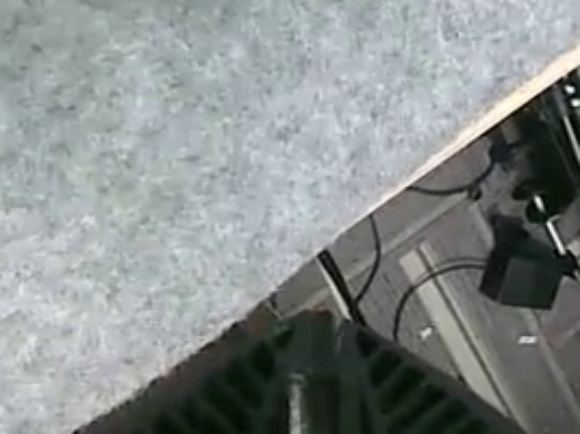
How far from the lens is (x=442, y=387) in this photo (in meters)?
0.110

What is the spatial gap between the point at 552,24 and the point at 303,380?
0.130 meters

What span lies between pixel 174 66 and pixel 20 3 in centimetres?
2.9

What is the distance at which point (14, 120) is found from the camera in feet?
0.581

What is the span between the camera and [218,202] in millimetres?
197

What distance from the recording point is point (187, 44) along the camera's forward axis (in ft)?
0.606

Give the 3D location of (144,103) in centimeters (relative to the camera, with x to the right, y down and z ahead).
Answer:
(-2.7, -2.1, 18.5)

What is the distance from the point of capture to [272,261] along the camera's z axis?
20.7cm

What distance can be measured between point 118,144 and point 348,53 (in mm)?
49

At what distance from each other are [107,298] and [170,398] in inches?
3.50

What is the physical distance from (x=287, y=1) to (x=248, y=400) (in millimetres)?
100

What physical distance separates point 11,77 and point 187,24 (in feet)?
0.106

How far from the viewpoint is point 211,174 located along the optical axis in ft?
0.640

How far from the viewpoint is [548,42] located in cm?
21.7

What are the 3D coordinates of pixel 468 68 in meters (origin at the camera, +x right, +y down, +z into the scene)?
(0.039, -0.033, 0.211)

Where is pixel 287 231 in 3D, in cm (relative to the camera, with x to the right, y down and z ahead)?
(0.0, 0.3, 20.6)

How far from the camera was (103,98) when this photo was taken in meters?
0.182

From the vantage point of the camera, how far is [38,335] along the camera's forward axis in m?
0.192
